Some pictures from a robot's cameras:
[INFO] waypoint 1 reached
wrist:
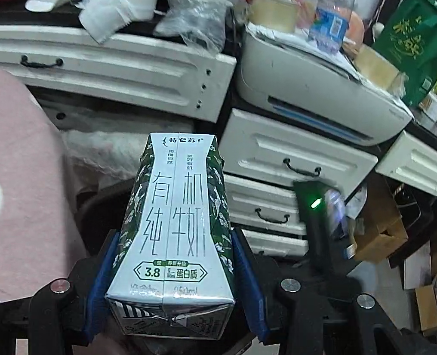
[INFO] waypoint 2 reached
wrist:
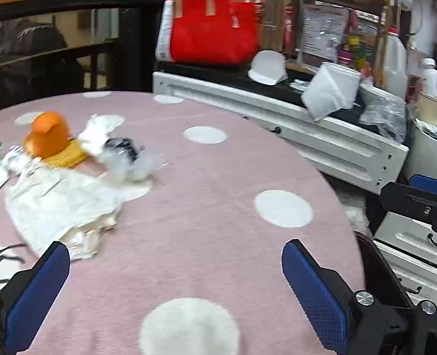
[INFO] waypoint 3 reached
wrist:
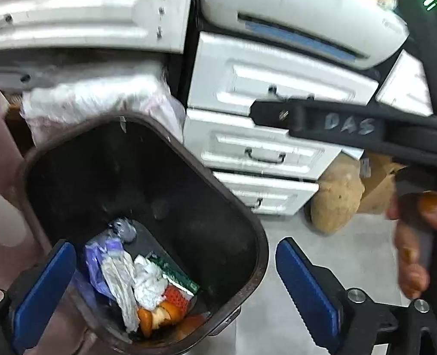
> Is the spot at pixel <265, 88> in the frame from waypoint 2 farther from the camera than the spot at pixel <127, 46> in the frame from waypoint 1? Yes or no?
Yes.
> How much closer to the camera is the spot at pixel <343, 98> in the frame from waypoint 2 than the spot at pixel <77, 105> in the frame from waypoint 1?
3.6 inches.
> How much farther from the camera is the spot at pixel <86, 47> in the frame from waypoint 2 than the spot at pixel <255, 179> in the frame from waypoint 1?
16.6 inches.
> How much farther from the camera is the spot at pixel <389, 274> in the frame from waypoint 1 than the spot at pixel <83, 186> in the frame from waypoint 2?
36.6 inches.
